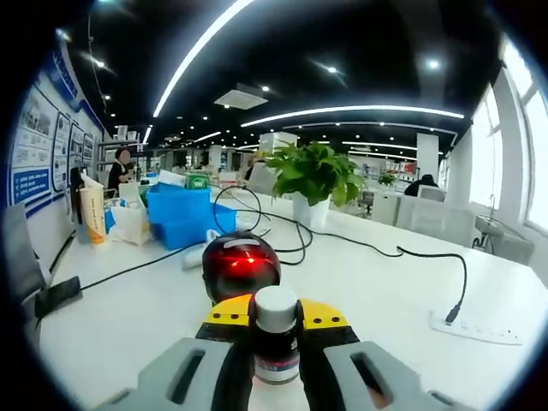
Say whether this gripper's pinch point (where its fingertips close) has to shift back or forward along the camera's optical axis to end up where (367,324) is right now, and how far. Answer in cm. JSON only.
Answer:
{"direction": "forward", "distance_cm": 9.2}

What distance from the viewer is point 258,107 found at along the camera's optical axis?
413.6cm

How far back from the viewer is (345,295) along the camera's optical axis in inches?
11.55

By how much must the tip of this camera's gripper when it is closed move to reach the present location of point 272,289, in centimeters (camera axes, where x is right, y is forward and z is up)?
(-1.7, -2.4, 0.8)

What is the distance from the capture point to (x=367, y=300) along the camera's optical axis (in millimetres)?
277

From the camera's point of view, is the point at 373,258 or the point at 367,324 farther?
the point at 373,258

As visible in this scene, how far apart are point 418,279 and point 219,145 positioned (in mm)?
5708

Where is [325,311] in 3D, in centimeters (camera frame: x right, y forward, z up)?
(2.3, 8.3, -5.3)

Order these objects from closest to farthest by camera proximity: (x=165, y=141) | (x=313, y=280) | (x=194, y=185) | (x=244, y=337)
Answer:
1. (x=244, y=337)
2. (x=313, y=280)
3. (x=194, y=185)
4. (x=165, y=141)

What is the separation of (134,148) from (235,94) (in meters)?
2.922

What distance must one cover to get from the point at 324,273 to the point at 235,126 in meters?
5.481

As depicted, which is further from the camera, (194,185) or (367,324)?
(194,185)

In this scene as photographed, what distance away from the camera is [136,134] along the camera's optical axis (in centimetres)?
374.1

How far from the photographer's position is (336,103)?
11.278ft

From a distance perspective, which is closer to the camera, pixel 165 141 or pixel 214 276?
pixel 214 276

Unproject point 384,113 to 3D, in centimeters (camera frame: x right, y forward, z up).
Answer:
(247.8, 341.2, 238.5)

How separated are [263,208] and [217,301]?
2.529 feet

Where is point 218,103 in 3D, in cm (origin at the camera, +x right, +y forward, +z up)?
(-151.5, 359.5, 260.7)

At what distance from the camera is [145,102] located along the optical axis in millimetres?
3001

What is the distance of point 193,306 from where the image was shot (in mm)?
236

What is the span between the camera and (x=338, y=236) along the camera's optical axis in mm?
592

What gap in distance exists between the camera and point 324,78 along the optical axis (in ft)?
8.414

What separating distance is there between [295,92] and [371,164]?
2961 mm

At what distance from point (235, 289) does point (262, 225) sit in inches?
19.68

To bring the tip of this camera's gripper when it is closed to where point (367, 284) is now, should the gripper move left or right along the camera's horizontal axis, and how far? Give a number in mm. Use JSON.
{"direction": "right", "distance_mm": 167}

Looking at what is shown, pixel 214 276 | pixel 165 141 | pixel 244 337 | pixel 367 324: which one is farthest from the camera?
pixel 165 141

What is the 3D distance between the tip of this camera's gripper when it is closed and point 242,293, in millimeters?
63
